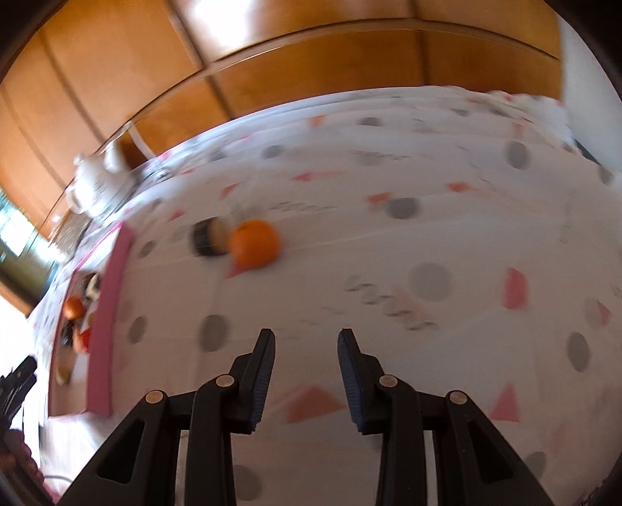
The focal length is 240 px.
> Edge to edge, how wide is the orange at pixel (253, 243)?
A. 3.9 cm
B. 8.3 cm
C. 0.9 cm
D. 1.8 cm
A. 3.9 cm
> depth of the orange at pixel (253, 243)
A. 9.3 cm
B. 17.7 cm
B. 17.7 cm
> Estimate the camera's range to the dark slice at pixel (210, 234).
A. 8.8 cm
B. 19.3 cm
B. 19.3 cm
